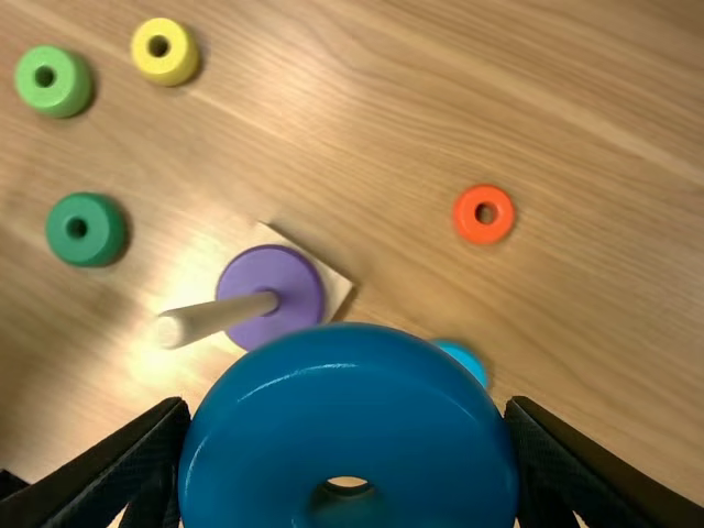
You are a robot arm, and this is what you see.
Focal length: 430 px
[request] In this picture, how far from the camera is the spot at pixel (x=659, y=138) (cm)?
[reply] Approximately 31.3 cm.
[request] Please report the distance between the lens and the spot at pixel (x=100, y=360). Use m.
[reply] Roughly 0.341 m.
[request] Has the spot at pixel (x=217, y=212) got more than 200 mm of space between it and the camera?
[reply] yes
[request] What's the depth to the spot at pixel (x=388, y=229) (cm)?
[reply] I'd say 32.6 cm.
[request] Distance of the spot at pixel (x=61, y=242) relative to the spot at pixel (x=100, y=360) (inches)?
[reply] Estimated: 3.8 in.
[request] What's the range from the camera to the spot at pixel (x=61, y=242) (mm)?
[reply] Estimated at 322 mm.
